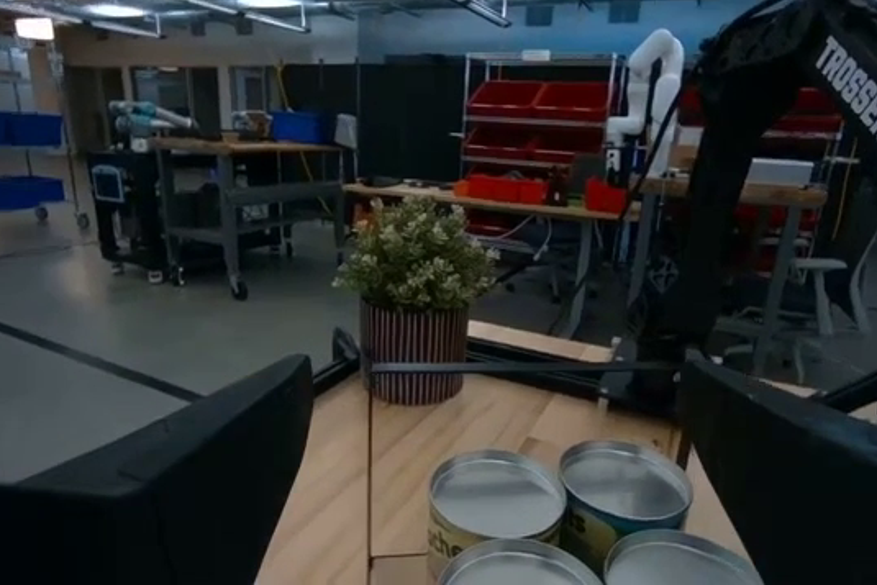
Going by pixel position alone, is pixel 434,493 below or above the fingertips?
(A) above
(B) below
B
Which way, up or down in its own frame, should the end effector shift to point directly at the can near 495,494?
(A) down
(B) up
A
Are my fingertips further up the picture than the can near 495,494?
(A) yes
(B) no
A
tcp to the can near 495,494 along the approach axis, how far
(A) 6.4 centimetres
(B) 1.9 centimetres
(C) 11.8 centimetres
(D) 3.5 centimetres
C
